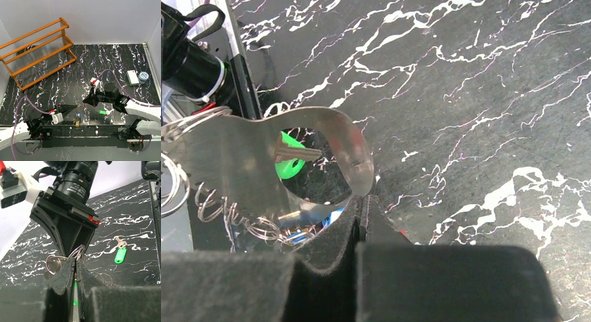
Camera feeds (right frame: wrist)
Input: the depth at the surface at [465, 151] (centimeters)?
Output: ~25.4 centimeters.
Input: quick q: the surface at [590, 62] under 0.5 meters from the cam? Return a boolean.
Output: True
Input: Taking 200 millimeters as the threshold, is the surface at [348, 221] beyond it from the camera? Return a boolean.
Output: False
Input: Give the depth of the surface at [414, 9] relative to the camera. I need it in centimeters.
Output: ~32.0 centimeters.
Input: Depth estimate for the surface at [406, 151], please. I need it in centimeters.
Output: ~27.5 centimeters.
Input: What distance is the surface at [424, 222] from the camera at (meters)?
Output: ~0.249 meters.
